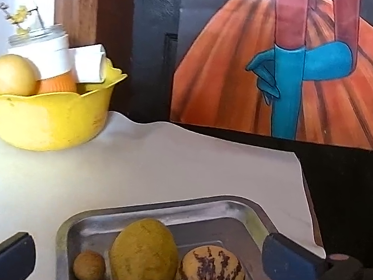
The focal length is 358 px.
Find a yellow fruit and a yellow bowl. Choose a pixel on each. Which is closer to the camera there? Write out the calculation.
Yellow fruit: pixel (143, 261), depth ≈ 25.0 cm
Yellow bowl: pixel (49, 113), depth ≈ 42.0 cm
Comparison: 25.0 < 42.0
Closer to the camera: yellow fruit
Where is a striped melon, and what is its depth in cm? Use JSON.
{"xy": [210, 277], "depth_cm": 23.8}
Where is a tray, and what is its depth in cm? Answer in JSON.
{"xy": [236, 207], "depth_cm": 36.4}
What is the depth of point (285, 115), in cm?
79.1
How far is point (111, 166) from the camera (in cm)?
45.9
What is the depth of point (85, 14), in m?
0.54
